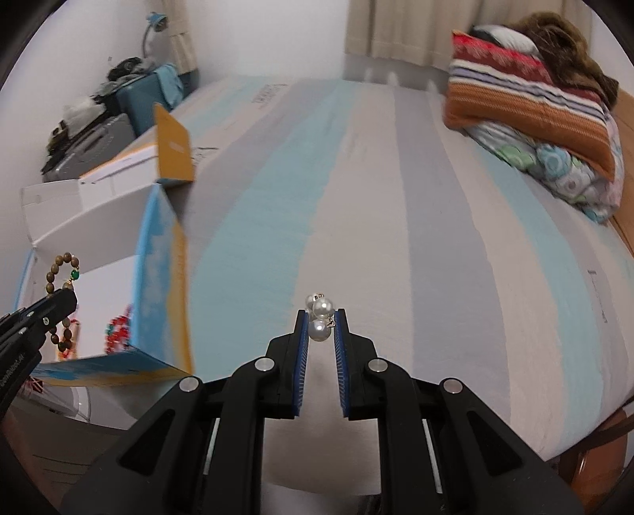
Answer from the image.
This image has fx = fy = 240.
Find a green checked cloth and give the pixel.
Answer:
There isn't a green checked cloth in this view.
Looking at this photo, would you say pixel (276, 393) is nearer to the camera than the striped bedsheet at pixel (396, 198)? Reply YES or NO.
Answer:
YES
